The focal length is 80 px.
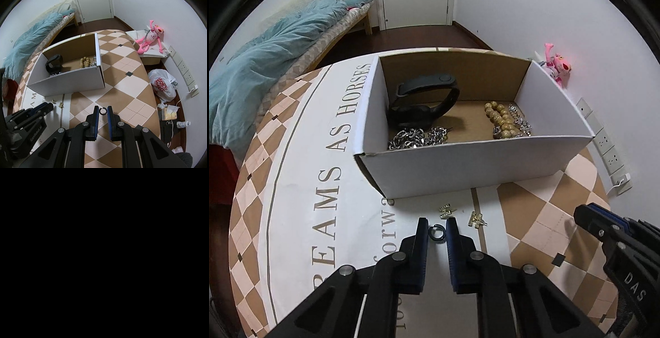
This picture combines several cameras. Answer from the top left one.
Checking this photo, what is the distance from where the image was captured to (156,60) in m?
0.582

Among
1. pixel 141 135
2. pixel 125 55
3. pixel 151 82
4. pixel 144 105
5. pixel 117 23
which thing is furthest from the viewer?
pixel 117 23

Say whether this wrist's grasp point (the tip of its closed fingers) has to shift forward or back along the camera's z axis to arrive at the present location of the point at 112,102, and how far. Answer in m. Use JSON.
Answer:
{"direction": "forward", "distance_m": 0.026}

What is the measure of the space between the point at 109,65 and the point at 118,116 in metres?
0.141

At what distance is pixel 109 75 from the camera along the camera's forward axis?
185mm

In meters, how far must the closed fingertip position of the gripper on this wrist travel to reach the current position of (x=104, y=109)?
0.002

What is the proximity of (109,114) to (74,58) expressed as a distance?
20.4 centimetres

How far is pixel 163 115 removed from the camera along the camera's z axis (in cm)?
44.2

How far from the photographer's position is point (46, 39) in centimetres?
51.6

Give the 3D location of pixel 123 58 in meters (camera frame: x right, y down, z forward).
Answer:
(0.057, -0.081, 0.204)

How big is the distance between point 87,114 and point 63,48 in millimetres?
187

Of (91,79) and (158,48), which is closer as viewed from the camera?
(91,79)

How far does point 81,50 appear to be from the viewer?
20.4cm

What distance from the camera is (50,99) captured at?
17.9 centimetres

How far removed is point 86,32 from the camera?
4.199 ft

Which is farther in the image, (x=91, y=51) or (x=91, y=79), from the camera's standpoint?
(x=91, y=51)

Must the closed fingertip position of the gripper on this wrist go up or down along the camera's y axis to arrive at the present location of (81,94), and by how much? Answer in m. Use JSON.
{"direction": "up", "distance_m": 0.023}

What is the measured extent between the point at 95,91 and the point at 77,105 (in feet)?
0.164

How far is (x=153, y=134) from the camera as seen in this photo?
5.5 centimetres

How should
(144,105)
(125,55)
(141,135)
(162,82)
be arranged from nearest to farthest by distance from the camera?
1. (141,135)
2. (144,105)
3. (125,55)
4. (162,82)

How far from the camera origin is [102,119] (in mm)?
143

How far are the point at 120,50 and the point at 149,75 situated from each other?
1.627 ft

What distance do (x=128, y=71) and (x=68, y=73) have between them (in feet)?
0.438

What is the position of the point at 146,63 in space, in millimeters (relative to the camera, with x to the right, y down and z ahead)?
(391, -220, 614)

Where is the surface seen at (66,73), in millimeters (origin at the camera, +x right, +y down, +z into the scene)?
(-57, -22, 114)

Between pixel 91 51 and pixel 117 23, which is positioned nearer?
pixel 91 51

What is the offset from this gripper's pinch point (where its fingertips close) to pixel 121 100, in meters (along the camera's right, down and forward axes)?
(0.036, -0.012, 0.025)
